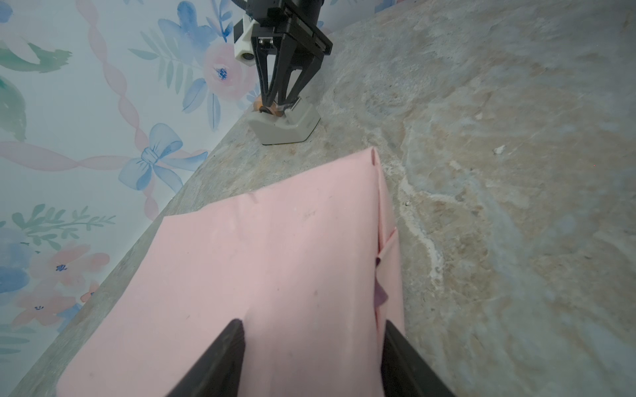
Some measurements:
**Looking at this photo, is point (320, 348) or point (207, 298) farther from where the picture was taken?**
point (207, 298)

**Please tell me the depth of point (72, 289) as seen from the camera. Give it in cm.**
41.7 centimeters

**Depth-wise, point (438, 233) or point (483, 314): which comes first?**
point (483, 314)

